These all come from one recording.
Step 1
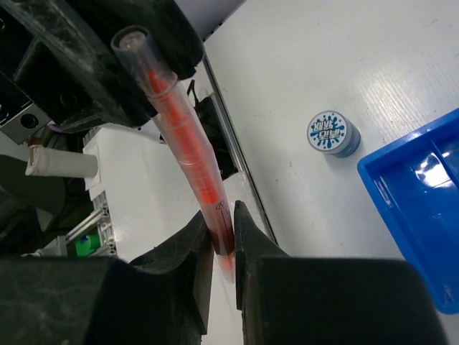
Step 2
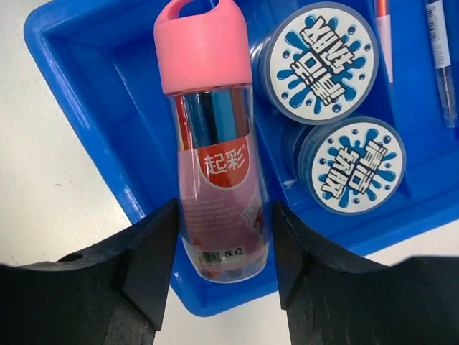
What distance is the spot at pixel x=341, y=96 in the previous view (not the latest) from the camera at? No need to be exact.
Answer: 48 centimeters
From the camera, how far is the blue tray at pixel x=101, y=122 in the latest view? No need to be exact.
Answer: 15 centimeters
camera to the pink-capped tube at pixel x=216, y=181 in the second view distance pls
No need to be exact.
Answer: 13 centimeters
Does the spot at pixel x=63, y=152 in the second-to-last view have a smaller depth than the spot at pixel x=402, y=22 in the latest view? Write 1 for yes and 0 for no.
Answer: 0
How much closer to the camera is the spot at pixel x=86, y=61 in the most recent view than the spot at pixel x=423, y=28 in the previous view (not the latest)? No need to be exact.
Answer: 26 centimeters
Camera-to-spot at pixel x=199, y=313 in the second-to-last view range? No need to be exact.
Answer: 7 centimeters
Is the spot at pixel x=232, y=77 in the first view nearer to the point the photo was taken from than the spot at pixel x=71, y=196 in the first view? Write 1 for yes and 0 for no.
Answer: 1
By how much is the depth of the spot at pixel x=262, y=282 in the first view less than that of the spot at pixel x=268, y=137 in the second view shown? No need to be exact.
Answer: 20 centimeters
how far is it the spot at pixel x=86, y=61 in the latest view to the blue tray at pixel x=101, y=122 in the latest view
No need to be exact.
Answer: 4 centimeters
